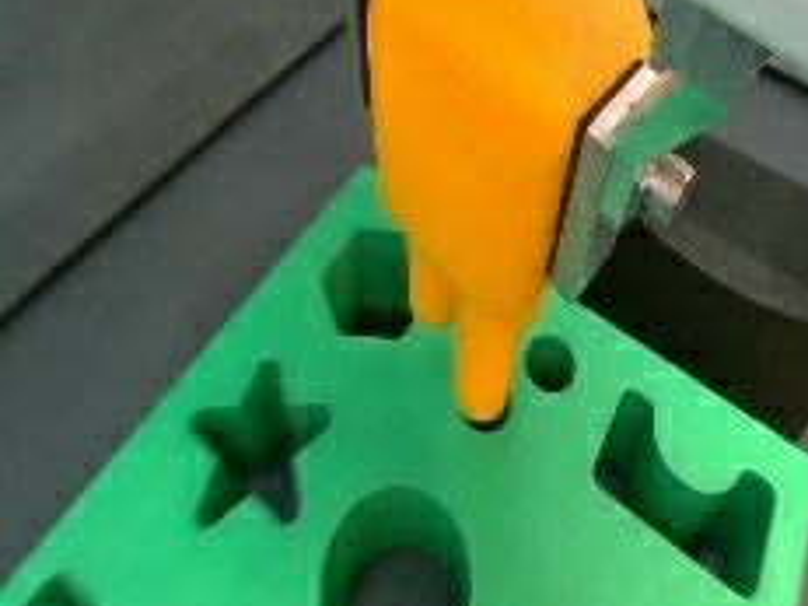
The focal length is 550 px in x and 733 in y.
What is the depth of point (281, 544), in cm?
19.7
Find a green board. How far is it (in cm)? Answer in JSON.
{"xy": [631, 541], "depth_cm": 19.8}
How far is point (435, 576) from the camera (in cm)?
23.4
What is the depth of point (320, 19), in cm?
44.7
